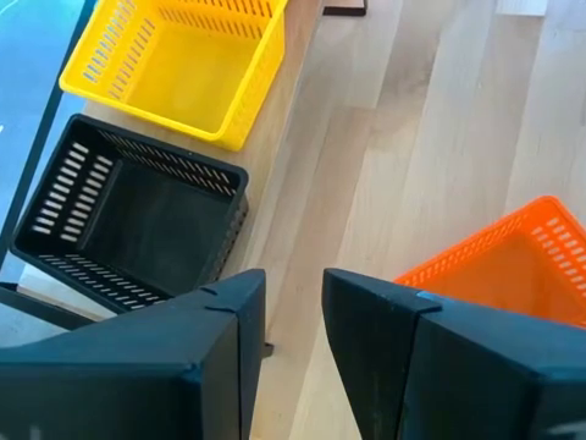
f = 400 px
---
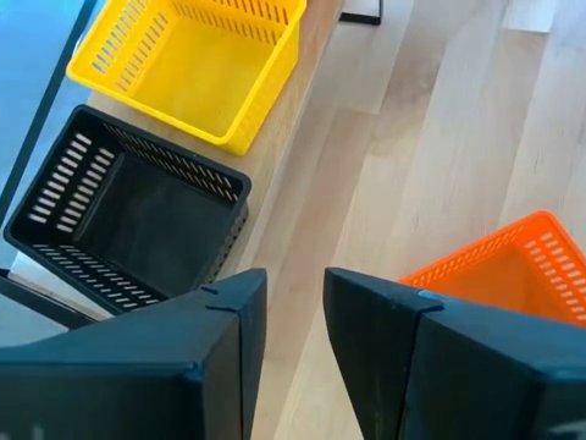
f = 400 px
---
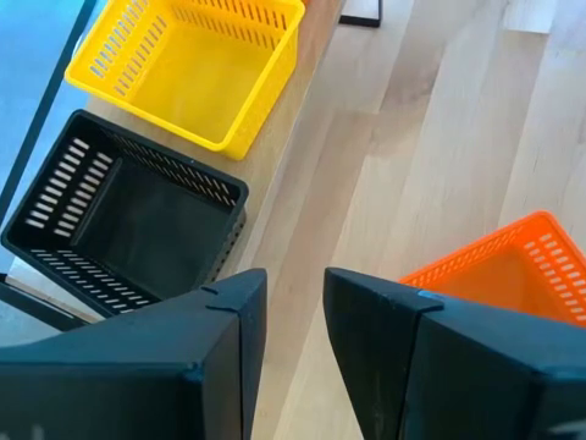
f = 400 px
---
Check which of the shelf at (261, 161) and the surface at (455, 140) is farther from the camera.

surface at (455, 140)

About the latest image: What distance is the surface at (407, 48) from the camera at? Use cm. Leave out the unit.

46

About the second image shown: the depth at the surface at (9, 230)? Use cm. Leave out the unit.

28

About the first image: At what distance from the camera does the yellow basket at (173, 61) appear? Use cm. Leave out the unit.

34

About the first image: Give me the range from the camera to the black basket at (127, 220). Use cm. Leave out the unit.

32

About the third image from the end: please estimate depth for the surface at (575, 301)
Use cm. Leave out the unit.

36

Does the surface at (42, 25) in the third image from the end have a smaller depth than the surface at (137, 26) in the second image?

no

